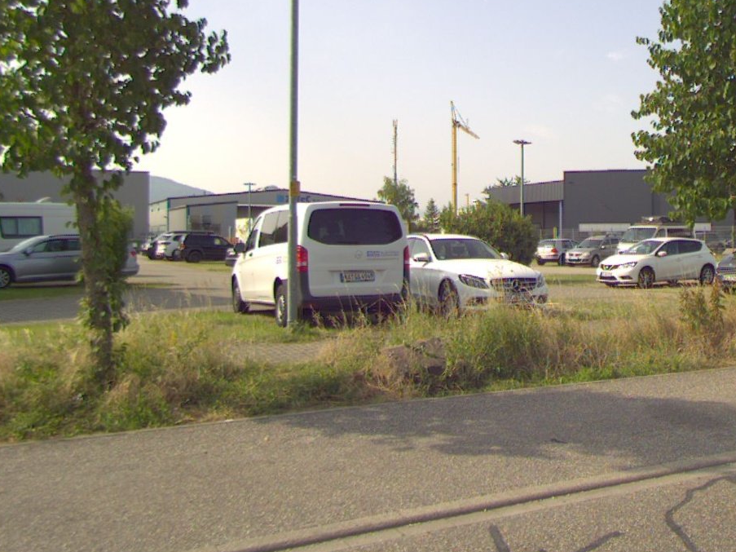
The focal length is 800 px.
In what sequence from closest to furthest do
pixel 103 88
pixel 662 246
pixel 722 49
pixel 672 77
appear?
pixel 103 88 < pixel 722 49 < pixel 672 77 < pixel 662 246

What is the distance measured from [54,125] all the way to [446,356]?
4041mm

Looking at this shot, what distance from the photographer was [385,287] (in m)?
12.4

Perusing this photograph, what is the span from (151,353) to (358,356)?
197cm

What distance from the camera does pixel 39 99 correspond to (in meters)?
6.59

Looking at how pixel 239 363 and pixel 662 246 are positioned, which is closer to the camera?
pixel 239 363

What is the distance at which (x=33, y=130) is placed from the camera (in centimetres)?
679

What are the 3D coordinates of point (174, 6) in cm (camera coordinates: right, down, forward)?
(-157, -216, 689)

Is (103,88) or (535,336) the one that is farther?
(535,336)

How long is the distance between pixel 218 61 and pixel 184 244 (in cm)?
4325

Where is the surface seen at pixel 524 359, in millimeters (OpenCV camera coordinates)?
(1703, 865, 8603)

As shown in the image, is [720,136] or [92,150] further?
[720,136]

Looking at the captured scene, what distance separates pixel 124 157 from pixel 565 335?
4.95 meters

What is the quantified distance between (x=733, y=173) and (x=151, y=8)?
25.6 ft

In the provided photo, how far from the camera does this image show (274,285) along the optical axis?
12507mm

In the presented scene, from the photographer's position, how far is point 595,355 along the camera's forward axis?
350 inches

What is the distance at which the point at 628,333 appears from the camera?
9915 millimetres

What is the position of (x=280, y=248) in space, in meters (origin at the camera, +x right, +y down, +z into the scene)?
(-1.27, -0.41, 12.43)

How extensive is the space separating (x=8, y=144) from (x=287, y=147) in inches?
204

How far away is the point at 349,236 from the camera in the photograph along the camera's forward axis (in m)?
12.2

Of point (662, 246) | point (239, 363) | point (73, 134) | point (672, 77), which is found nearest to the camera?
point (73, 134)

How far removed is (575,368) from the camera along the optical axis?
8424 mm

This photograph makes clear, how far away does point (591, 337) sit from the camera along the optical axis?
946 centimetres
